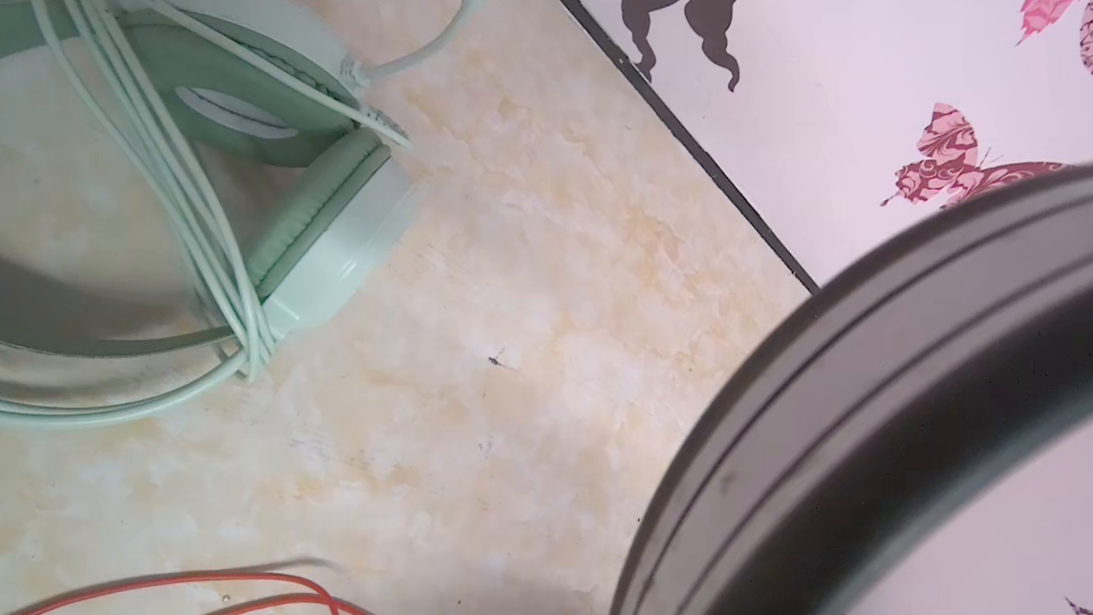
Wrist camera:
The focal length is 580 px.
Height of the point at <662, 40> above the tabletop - 1.9 centimeters
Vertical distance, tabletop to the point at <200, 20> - 9.2 centimeters
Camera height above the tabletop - 36.6 centimeters
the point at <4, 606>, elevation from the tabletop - 0.0 centimeters
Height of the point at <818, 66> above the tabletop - 12.3 centimeters
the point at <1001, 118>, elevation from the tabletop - 23.8 centimeters
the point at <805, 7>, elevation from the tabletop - 13.8 centimeters
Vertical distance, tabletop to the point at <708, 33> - 5.6 centimeters
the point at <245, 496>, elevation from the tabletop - 0.0 centimeters
